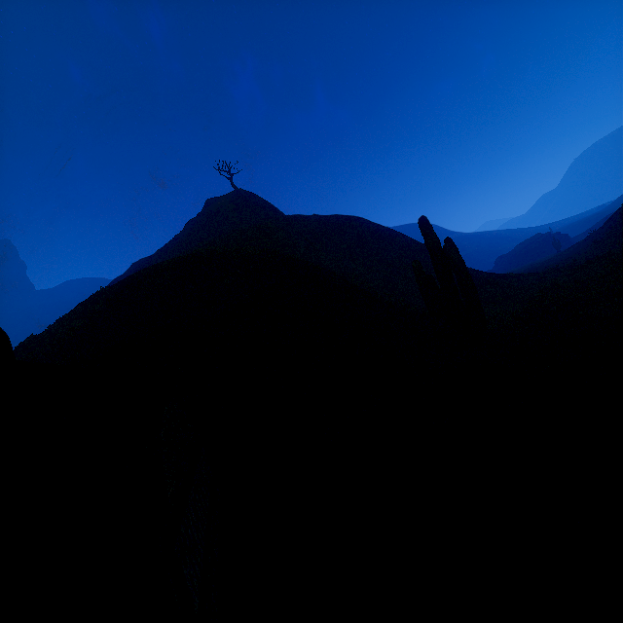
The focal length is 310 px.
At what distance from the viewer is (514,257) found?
227ft

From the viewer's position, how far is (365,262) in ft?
85.9

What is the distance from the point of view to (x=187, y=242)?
105ft

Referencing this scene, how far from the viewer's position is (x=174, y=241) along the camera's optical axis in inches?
1427

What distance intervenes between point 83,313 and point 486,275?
83.5 ft

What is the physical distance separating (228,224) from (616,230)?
33792 millimetres

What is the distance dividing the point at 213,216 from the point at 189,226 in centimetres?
570

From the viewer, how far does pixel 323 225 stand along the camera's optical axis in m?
27.8

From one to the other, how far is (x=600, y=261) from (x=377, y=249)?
14493 millimetres

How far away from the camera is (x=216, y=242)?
20344mm

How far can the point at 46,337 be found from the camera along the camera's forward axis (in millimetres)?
14094

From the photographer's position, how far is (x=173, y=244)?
35.7 meters

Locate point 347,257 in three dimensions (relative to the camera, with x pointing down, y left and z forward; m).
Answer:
(-4.56, -3.00, 26.27)

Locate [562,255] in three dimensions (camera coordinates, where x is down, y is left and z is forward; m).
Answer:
(-6.92, -31.01, 38.53)

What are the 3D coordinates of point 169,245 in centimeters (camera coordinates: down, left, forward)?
(-749, 1614, 3550)

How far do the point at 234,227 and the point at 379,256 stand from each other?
13.7m

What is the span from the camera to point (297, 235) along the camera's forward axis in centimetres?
2323
